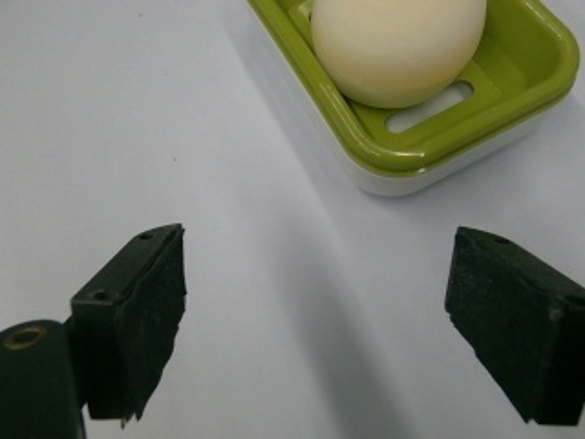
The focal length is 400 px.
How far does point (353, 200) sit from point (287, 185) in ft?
0.097

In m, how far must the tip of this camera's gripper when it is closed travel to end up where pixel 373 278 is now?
0.059

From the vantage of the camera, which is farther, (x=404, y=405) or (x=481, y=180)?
(x=481, y=180)

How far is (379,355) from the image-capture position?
0.152 metres

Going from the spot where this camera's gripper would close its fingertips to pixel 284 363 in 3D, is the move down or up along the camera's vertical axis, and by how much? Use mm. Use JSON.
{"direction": "down", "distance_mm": 49}

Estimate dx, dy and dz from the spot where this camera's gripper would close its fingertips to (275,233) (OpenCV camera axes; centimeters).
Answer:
(-1.2, -0.1, 5.8)

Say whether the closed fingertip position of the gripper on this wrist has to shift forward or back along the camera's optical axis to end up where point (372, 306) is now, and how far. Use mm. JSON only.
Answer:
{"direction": "forward", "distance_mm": 45}

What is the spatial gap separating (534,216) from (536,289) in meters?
0.112

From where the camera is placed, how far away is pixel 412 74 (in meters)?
0.148

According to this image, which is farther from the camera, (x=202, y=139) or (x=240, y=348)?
(x=202, y=139)

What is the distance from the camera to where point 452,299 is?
0.094 metres

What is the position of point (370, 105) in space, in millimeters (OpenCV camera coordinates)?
(33, -49, 170)

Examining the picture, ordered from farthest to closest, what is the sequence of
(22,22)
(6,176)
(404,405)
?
(22,22) → (6,176) → (404,405)

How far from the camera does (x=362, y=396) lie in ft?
0.484

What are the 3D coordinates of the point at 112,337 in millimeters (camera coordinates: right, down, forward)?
(-26, 17, 57)

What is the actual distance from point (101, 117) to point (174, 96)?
39 mm

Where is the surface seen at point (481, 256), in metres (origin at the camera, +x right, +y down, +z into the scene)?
(0.038, 0.008, 0.082)

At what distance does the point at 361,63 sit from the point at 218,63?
8.6cm

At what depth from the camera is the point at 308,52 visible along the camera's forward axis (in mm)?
157

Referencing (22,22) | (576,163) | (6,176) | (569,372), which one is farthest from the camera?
(22,22)

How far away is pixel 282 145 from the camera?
0.604 feet

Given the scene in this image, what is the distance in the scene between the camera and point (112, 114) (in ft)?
0.651

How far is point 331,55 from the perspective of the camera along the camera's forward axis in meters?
0.155

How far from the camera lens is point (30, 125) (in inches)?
7.91

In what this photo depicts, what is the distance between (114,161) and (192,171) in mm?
41

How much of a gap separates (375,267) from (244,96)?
0.341 ft
